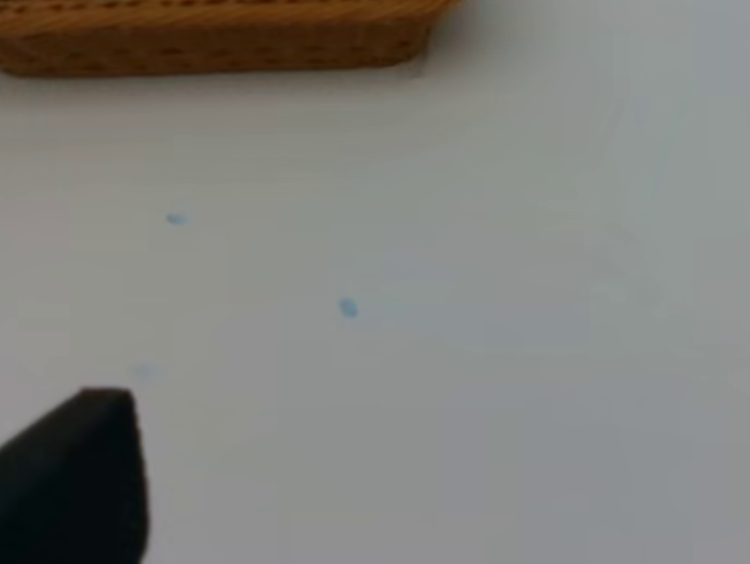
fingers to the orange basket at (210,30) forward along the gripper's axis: 34 centimeters
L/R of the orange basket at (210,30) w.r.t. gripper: Left
